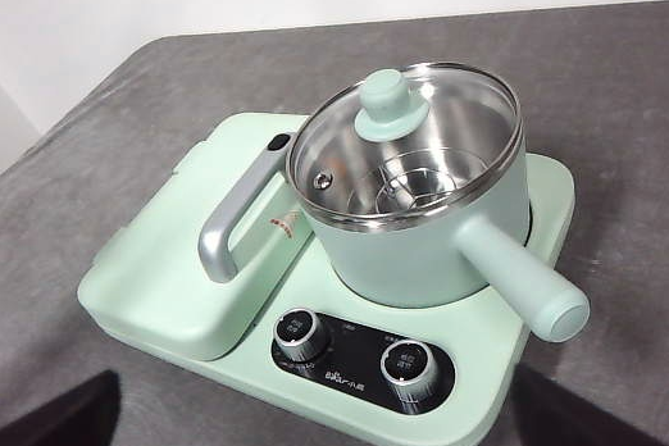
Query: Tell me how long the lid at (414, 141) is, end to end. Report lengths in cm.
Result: 15.4 cm
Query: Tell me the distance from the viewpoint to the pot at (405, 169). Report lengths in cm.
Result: 38.9 cm
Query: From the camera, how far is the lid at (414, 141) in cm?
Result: 38.4 cm
